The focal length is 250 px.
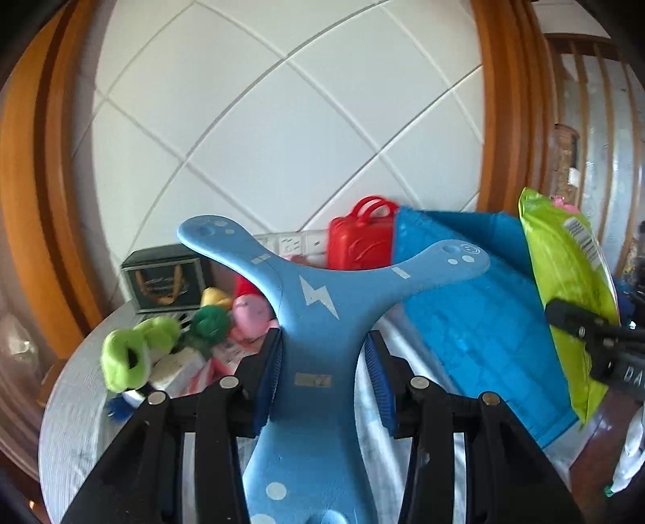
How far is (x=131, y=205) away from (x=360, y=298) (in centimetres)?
79.2

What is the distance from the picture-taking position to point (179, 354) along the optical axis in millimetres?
405

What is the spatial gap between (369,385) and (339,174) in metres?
0.585

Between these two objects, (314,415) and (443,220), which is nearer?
(314,415)

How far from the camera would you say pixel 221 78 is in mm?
493

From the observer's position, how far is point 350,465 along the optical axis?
7.0cm

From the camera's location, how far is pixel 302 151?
2.149ft

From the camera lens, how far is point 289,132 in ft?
2.036

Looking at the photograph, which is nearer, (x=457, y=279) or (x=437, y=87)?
(x=457, y=279)

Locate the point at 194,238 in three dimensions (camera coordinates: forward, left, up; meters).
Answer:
(0.150, 0.086, 0.022)

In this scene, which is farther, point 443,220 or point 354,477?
point 443,220

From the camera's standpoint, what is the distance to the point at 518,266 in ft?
1.842

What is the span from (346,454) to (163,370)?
44.2 cm

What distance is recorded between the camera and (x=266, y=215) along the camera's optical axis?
71.8 cm

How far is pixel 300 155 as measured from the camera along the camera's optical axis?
66.0 cm

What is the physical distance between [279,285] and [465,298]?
0.344m

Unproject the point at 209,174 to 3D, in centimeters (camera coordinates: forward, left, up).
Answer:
(61.8, 32.1, 27.7)

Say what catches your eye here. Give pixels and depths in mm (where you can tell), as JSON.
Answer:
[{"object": "red case", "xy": [359, 242], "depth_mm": 640}, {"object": "blue three-armed boomerang toy", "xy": [319, 306], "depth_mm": 122}, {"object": "pack", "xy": [564, 290]}, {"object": "round cloth-covered table", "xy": [69, 407]}]
